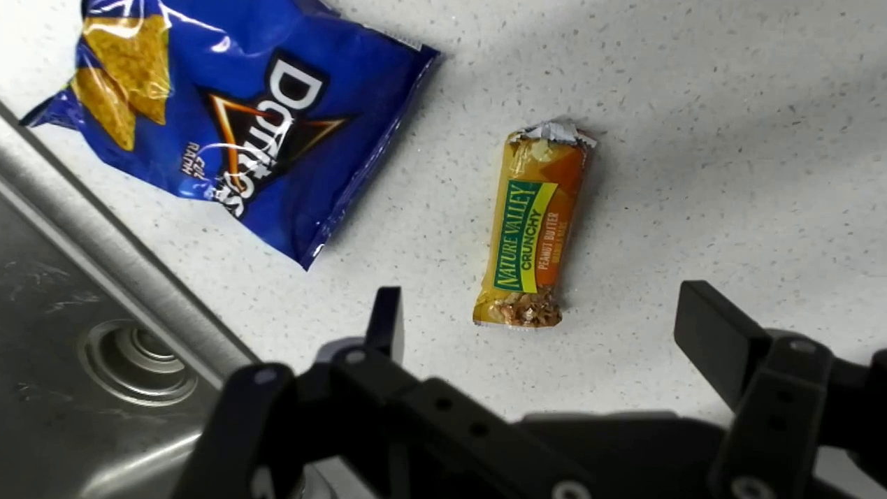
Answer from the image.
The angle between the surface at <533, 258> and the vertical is 86°.
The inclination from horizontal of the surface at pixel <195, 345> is 1°.
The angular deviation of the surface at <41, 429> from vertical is 65°.
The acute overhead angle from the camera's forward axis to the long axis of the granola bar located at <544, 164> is 2°.
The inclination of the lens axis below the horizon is 59°.
